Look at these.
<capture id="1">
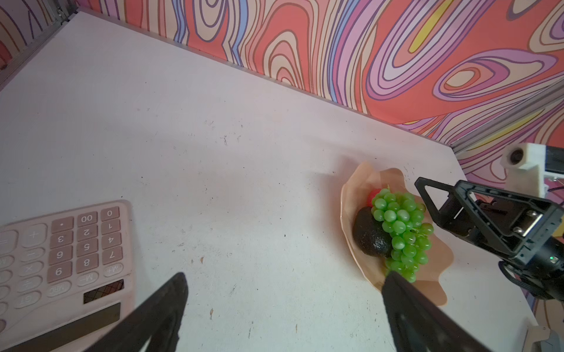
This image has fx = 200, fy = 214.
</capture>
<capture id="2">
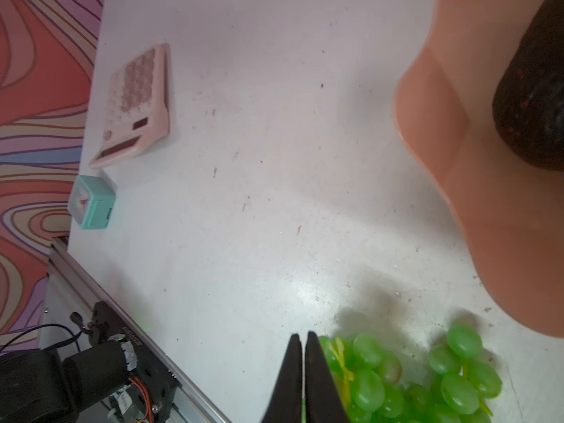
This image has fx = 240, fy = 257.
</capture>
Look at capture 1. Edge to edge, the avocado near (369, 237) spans 0.05 meters.
